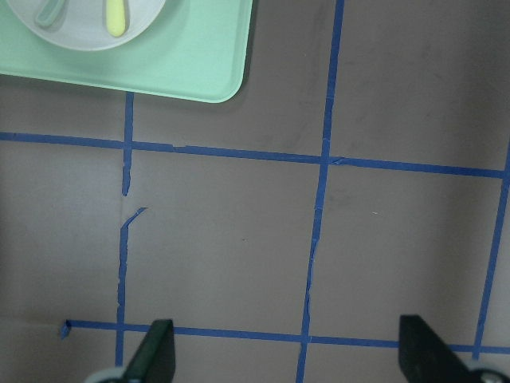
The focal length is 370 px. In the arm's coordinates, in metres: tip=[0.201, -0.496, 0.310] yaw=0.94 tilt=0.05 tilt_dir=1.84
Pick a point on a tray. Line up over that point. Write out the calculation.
Tray: pixel (188, 56)
Going straight down, the gripper lands at: (260, 222)
Offset right in the picture ~ -0.082 m
Offset up in the picture ~ 0.205 m
Picture right, in the arm's axes = (cos(yaw), sin(yaw)) = (cos(0.94), sin(0.94)) = (0.590, 0.808)
Picture up, in the arm's axes = (-sin(yaw), cos(yaw)) = (-0.808, 0.590)
Move = offset right * picture right + offset up * picture up = -0.082 * (0.590, 0.808) + 0.205 * (-0.808, 0.590) = (-0.214, 0.055) m
Goal = tip + move = (0.201, -0.496) + (-0.214, 0.055) = (-0.013, -0.441) m
Distance to move = sqrt((-0.214)**2 + 0.055**2) = 0.221 m
Already lined up (within 0.02 m)? 0.221 >= 0.02, so no
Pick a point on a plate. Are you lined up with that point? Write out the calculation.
Plate: pixel (78, 29)
Going straight down, the gripper lands at: (260, 222)
Offset right in the picture ~ -0.211 m
Offset up in the picture ~ 0.238 m
Picture right, in the arm's axes = (cos(yaw), sin(yaw)) = (cos(0.94), sin(0.94)) = (0.590, 0.808)
Picture up, in the arm's axes = (-sin(yaw), cos(yaw)) = (-0.808, 0.590)
Move = offset right * picture right + offset up * picture up = -0.211 * (0.590, 0.808) + 0.238 * (-0.808, 0.590) = (-0.317, -0.030) m
Goal = tip + move = (0.201, -0.496) + (-0.317, -0.030) = (-0.116, -0.526) m
Distance to move = sqrt((-0.317)**2 + (-0.030)**2) = 0.318 m
Lined up (within 0.02 m)? 0.318 >= 0.02, so no
